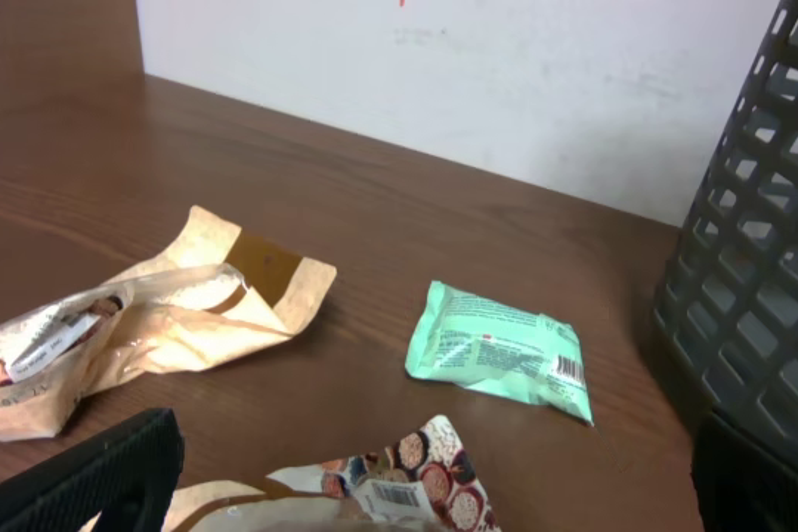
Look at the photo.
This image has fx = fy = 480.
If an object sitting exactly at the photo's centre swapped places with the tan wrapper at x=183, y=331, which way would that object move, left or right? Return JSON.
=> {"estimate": "left"}
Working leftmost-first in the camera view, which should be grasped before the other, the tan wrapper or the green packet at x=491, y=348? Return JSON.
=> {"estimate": "the tan wrapper"}
